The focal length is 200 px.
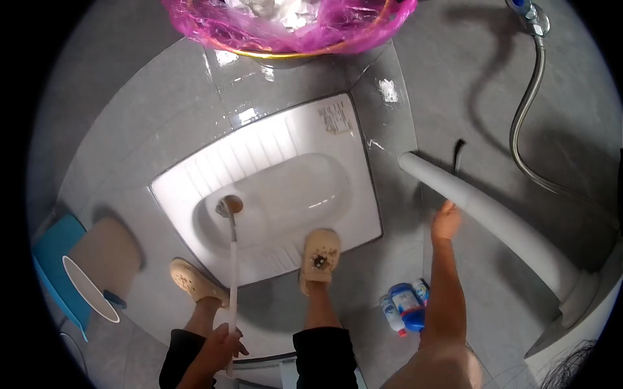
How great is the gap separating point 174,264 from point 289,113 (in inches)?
21.26

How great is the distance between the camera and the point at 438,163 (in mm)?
401

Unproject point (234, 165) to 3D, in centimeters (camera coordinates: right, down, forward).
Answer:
(-22.4, -6.5, 41.8)

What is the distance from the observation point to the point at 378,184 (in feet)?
1.72

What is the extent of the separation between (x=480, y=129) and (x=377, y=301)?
2.491 feet

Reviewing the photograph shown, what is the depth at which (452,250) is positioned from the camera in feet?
1.18

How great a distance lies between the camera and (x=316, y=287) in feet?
1.57

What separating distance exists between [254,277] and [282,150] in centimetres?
41.8

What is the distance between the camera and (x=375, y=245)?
0.62m

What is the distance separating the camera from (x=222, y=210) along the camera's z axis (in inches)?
16.27

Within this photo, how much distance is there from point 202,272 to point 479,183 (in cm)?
76.0

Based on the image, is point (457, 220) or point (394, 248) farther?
point (394, 248)

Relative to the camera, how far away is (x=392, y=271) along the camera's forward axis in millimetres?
680

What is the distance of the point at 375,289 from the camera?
0.71 meters

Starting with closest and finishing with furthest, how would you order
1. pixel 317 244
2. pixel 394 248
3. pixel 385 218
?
pixel 317 244 → pixel 385 218 → pixel 394 248

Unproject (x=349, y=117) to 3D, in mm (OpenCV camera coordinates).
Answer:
(41, -175, 432)

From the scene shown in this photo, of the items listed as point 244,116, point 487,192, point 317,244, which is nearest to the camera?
point 487,192

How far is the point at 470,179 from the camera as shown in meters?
0.33

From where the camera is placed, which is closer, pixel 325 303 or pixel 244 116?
pixel 244 116

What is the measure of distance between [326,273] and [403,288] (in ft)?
1.34

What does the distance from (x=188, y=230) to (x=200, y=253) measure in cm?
9.3

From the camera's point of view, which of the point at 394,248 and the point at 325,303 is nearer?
the point at 325,303

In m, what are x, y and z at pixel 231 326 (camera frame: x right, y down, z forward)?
(-0.186, 0.248, 0.275)
